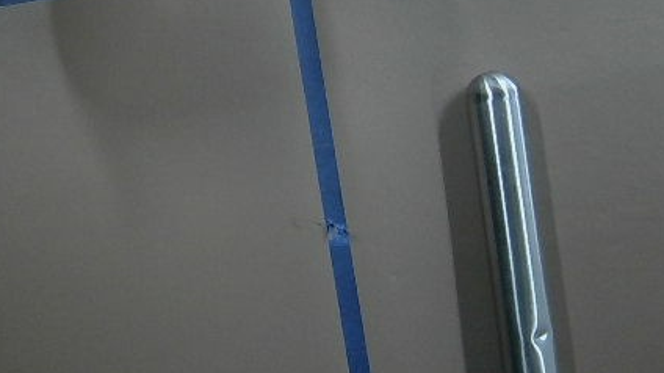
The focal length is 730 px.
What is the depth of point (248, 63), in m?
0.338
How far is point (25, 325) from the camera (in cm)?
33.9
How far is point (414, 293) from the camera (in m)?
0.341
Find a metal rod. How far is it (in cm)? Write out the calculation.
Position in the image: (520, 262)
Edges: (493, 274), (544, 267)
Span in the image = √((544 - 493)² + (274 - 267)²) = 51 px
Real span ≈ 2.2 cm
Depth = focal length × real span / span in the image = 730 × 2.2 / 51 = 31.5 cm
